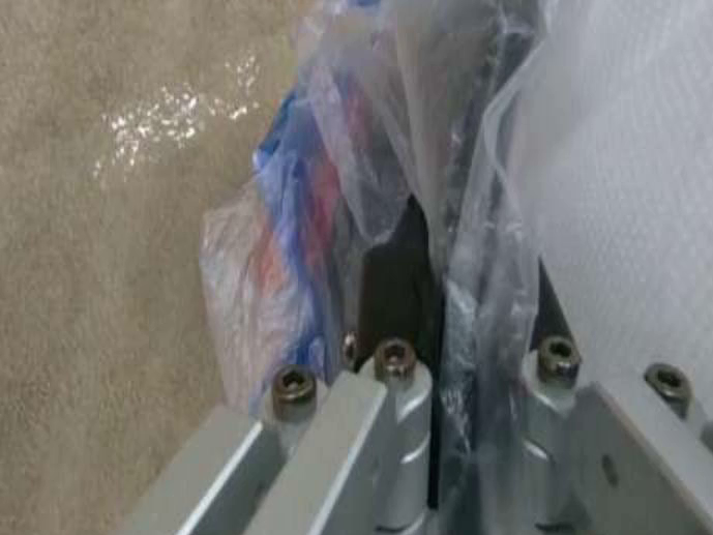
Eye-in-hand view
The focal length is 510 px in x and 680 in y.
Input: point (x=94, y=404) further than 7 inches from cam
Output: yes
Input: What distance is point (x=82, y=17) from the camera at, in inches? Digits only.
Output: 17
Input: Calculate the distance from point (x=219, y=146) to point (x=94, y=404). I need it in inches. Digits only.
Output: 7
